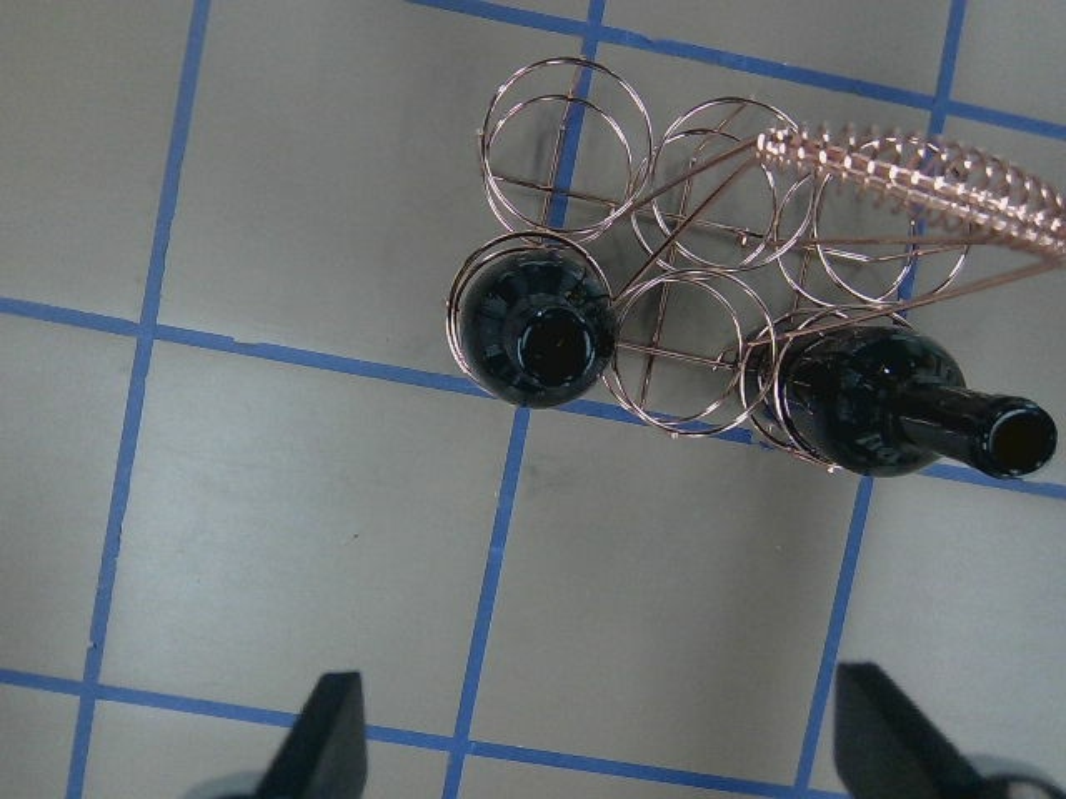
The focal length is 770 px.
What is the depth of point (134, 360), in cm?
48.6
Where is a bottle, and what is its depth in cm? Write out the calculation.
Pixel: (875, 398)
Edges: (915, 469), (918, 334)
Apparent size = √((918 - 915)² + (469 - 334)²) = 135 px
Actual size ≈ 6.3 cm
Distance from the camera = focal length · actual size / apparent size = 770 · 6.3 / 135 = 35.9 cm
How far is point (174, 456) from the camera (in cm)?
49.1
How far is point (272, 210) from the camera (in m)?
0.485
